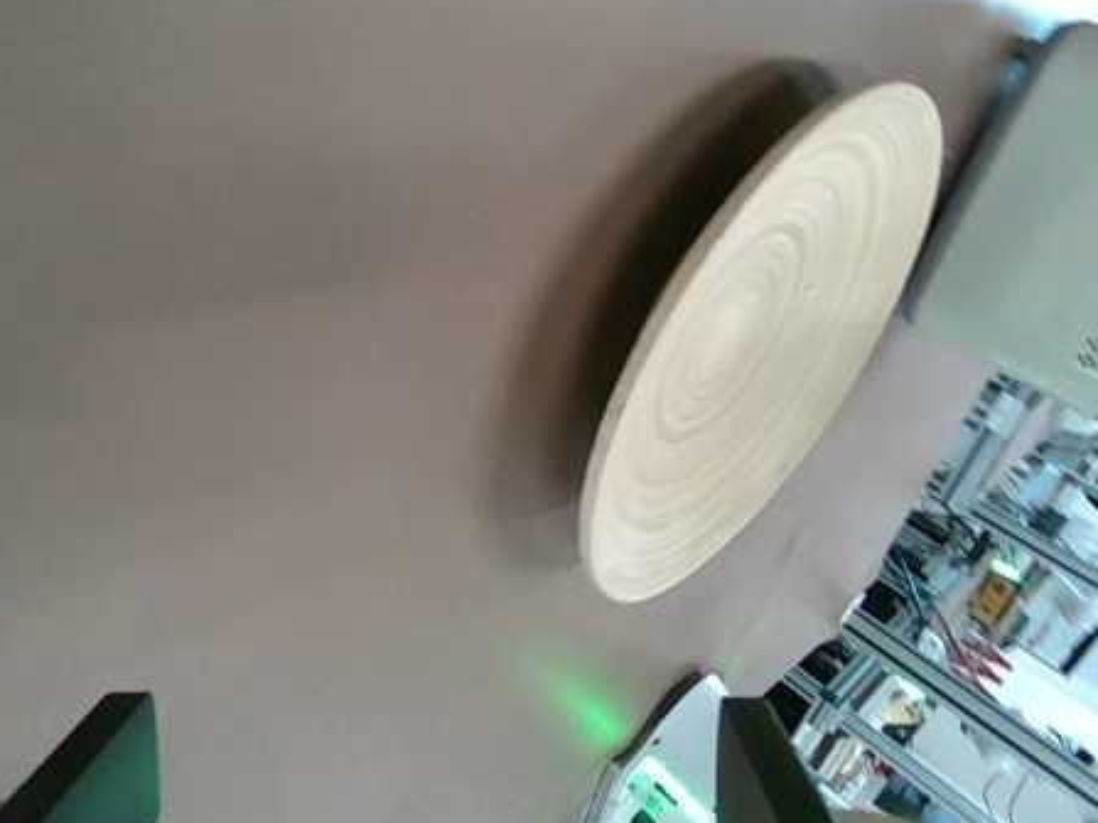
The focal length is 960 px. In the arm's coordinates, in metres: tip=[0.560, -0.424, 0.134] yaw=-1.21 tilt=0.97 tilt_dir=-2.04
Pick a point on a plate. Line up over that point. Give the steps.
Plate: pixel (770, 318)
Spot straight below the gripper: (55, 373)
Gap right in the image ≈ 0.354 m
Gap up in the image ≈ -0.175 m, ignoring height (the point only appears above the landing spot because of the viewpoint)
Image right, in the arm's axes = (cos(yaw), sin(yaw)) = (cos(-1.21), sin(-1.21)) = (0.353, -0.936)
Image up, in the arm's axes = (-sin(yaw), cos(yaw)) = (0.936, 0.353)
Move = gap right × image right + gap up × image up = 0.354 × (0.353, -0.936) + (-0.175) × (0.936, 0.353) = (-0.039, -0.393) m
Target = tip + move = (0.560, -0.424) + (-0.039, -0.393) = (0.521, -0.817) m
Length of the move = √((-0.039)² + (-0.393)²) = 0.395 m
Lined up before the move (within 0.02 m)? 0.395 ≥ 0.02, so no
